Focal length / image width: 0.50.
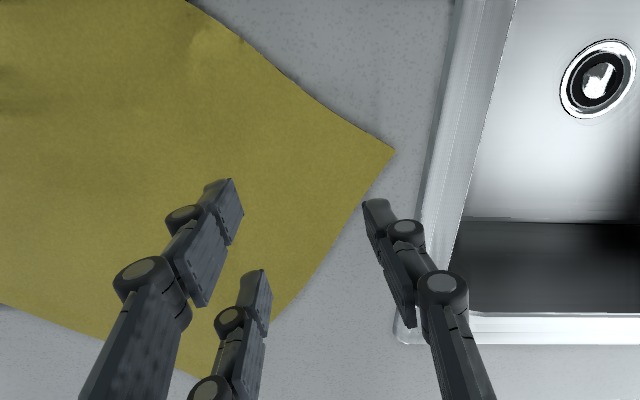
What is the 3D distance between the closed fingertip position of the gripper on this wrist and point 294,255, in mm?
121

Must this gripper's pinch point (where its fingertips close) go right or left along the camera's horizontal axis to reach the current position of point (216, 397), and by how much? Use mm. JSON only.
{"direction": "left", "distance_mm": 31}

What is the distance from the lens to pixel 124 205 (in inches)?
9.62

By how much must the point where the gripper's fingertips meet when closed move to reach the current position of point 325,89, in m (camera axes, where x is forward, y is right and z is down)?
(0.069, 0.008, -0.098)

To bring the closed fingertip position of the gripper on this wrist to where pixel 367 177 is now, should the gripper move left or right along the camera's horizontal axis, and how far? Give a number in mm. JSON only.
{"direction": "right", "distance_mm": 40}

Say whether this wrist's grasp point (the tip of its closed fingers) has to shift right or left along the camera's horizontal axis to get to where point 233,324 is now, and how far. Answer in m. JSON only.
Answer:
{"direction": "left", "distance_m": 0.033}

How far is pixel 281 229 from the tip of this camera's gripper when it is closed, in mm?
111

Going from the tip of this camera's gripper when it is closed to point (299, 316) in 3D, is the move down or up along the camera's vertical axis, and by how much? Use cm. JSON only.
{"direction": "down", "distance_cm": 8.3}

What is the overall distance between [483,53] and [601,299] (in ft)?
0.975

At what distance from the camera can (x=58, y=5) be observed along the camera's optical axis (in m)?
0.191

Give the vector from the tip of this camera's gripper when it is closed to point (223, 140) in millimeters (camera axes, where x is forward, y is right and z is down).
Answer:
(76, -63, -65)

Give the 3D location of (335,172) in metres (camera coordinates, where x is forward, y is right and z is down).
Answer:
(0.243, 0.011, -0.020)

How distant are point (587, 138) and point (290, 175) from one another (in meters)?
0.417

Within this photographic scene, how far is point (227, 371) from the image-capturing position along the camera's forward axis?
0.125m

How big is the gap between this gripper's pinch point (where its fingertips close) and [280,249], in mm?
120

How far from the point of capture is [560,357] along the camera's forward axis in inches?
13.56

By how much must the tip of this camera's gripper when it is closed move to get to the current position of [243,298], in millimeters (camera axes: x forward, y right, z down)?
(6, -32, 23)

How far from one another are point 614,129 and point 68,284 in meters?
0.627

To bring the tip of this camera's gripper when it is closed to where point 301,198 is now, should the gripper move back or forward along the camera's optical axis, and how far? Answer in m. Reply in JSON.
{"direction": "forward", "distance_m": 0.097}

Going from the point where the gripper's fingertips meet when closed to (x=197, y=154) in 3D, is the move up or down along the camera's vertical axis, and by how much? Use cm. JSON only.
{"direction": "up", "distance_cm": 5.6}
